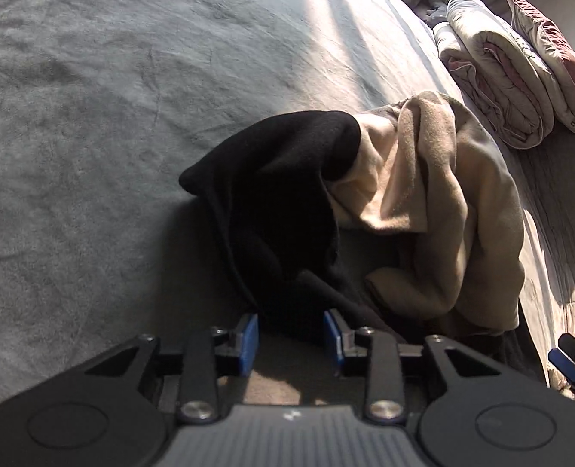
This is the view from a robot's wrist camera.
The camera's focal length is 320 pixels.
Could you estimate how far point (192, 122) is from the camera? 0.184 meters.
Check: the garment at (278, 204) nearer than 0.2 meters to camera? Yep.
